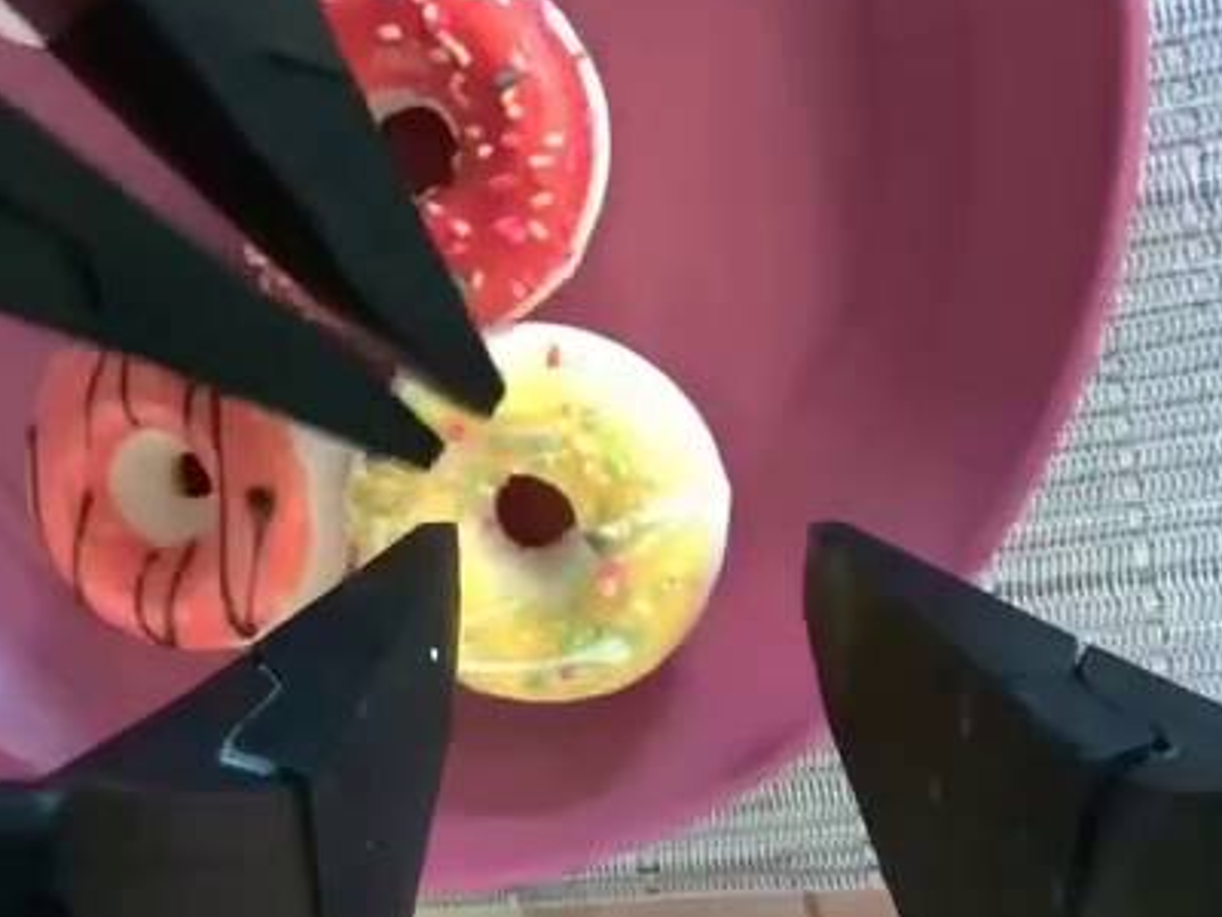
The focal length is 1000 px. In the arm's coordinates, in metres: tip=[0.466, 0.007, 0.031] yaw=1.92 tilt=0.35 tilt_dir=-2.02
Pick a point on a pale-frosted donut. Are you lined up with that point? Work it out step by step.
Pale-frosted donut: pixel (578, 487)
Going straight down, the gripper lands at: (672, 559)
Gap right in the picture: about -0.012 m
Gap up in the picture: about 0.009 m
Picture right, in the arm's axes = (cos(yaw), sin(yaw)) = (cos(1.92), sin(1.92)) = (-0.342, 0.940)
Picture up, in the arm's axes = (-sin(yaw), cos(yaw)) = (-0.940, -0.342)
Move = gap right * picture right + gap up * picture up = -0.012 * (-0.342, 0.940) + 0.009 * (-0.940, -0.342) = (-0.004, -0.014) m
Goal = tip + move = (0.466, 0.007) + (-0.004, -0.014) = (0.462, -0.007) m
Length of the move = sqrt((-0.004)^2 + (-0.014)^2) = 0.015 m
Lined up (within 0.02 m)? 0.015 < 0.02, so yes
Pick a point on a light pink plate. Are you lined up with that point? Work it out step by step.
Light pink plate: pixel (863, 19)
Going straight down, the gripper lands at: (672, 559)
Gap right in the picture: about 0.020 m
Gap up in the picture: about 0.066 m
Picture right, in the arm's axes = (cos(yaw), sin(yaw)) = (cos(1.92), sin(1.92)) = (-0.342, 0.940)
Picture up, in the arm's axes = (-sin(yaw), cos(yaw)) = (-0.940, -0.342)
Move = gap right * picture right + gap up * picture up = 0.020 * (-0.342, 0.940) + 0.066 * (-0.940, -0.342) = (-0.069, -0.004) m
Goal = tip + move = (0.466, 0.007) + (-0.069, -0.004) = (0.397, 0.003) m
Length of the move = sqrt((-0.069)^2 + (-0.004)^2) = 0.069 m
Lined up (within 0.02 m)? 0.069 >= 0.02, so no
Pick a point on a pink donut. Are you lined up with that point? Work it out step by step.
Pink donut: pixel (456, 41)
Going straight down, the gripper lands at: (672, 559)
Gap right in the picture: about -0.026 m
Gap up in the picture: about 0.062 m
Picture right, in the arm's axes = (cos(yaw), sin(yaw)) = (cos(1.92), sin(1.92)) = (-0.342, 0.940)
Picture up, in the arm's axes = (-sin(yaw), cos(yaw)) = (-0.940, -0.342)
Move = gap right * picture right + gap up * picture up = -0.026 * (-0.342, 0.940) + 0.062 * (-0.940, -0.342) = (-0.049, -0.046) m
Goal = tip + move = (0.466, 0.007) + (-0.049, -0.046) = (0.417, -0.039) m
Length of the move = sqrt((-0.049)^2 + (-0.046)^2) = 0.067 m
Lined up (within 0.02 m)? 0.067 >= 0.02, so no
